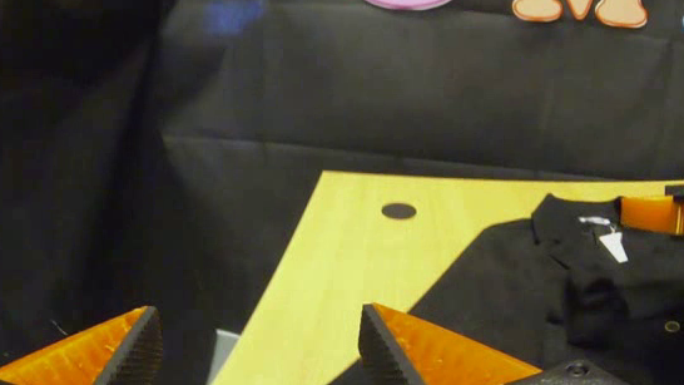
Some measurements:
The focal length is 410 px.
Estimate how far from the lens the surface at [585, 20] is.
24.8 inches
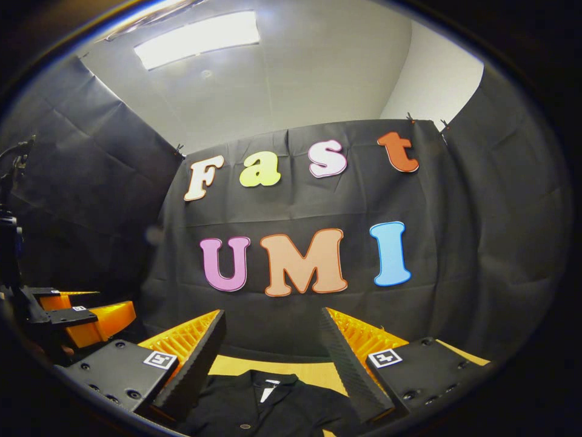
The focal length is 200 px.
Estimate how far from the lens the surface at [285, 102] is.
68.5 inches
